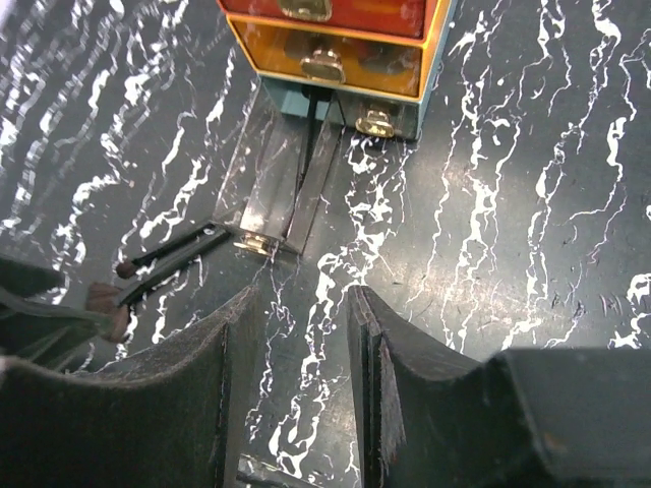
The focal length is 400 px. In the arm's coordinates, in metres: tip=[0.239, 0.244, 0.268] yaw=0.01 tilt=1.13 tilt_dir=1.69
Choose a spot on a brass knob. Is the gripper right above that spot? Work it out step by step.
Brass knob: pixel (376, 124)
Spot straight below the gripper: (369, 324)
Error right in the picture ~ 0.018 m
Error up in the picture ~ 0.186 m
Picture right, in the arm's axes = (cos(yaw), sin(yaw)) = (cos(0.01), sin(0.01)) = (1.000, 0.010)
Picture up, in the arm's axes = (-sin(yaw), cos(yaw)) = (-0.010, 1.000)
Move = error right * picture right + error up * picture up = 0.018 * (1.000, 0.010) + 0.186 * (-0.010, 1.000) = (0.016, 0.186) m
New position = tip + move = (0.239, 0.244) + (0.016, 0.186) = (0.255, 0.430) m
Length of the move = sqrt(0.016**2 + 0.186**2) = 0.187 m
Lined up (within 0.02 m)? 0.187 >= 0.02, so no
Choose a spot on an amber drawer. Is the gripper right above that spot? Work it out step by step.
Amber drawer: pixel (397, 17)
Spot straight below the gripper: (369, 324)
Error right in the picture ~ 0.042 m
Error up in the picture ~ 0.189 m
Picture right, in the arm's axes = (cos(yaw), sin(yaw)) = (cos(0.01), sin(0.01)) = (1.000, 0.010)
Picture up, in the arm's axes = (-sin(yaw), cos(yaw)) = (-0.010, 1.000)
Move = error right * picture right + error up * picture up = 0.042 * (1.000, 0.010) + 0.189 * (-0.010, 1.000) = (0.040, 0.189) m
New position = tip + move = (0.239, 0.244) + (0.040, 0.189) = (0.279, 0.433) m
Length of the move = sqrt(0.040**2 + 0.189**2) = 0.193 m
Lined up (within 0.02 m)? 0.193 >= 0.02, so no
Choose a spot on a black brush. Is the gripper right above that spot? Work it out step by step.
Black brush: pixel (127, 268)
Spot straight below the gripper: (369, 324)
Error right in the picture ~ -0.268 m
Error up in the picture ~ 0.065 m
Picture right, in the arm's axes = (cos(yaw), sin(yaw)) = (cos(0.01), sin(0.01)) = (1.000, 0.010)
Picture up, in the arm's axes = (-sin(yaw), cos(yaw)) = (-0.010, 1.000)
Move = error right * picture right + error up * picture up = -0.268 * (1.000, 0.010) + 0.065 * (-0.010, 1.000) = (-0.269, 0.062) m
New position = tip + move = (0.239, 0.244) + (-0.269, 0.062) = (-0.030, 0.306) m
Length of the move = sqrt((-0.269)**2 + 0.062**2) = 0.276 m
Lined up (within 0.02 m)? 0.276 >= 0.02, so no
